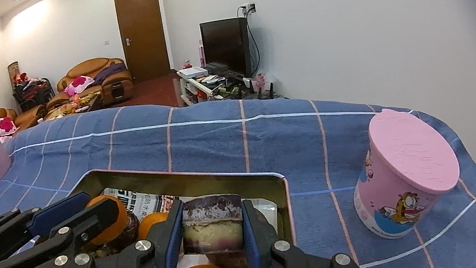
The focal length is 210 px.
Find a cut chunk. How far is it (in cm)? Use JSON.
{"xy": [213, 223], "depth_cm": 9.5}
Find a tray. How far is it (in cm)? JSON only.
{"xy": [187, 177], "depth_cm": 18.1}
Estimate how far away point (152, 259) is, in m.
0.073
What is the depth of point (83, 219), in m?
0.104
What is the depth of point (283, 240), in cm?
8.1
